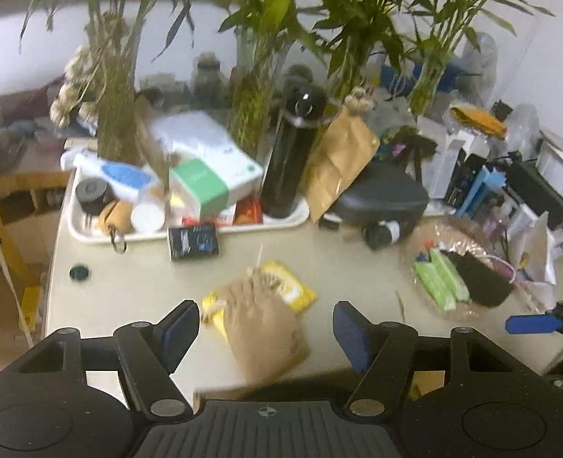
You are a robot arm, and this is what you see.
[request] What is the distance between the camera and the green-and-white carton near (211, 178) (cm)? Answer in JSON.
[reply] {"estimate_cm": 51.5}
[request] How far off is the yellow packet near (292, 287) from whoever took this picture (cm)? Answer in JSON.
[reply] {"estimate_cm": 45.9}
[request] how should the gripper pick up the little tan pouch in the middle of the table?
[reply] pinch its soft fabric gently
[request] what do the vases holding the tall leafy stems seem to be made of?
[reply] clear glass
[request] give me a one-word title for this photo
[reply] clutter
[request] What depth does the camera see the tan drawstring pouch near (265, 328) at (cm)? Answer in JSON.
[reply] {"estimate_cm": 40.0}
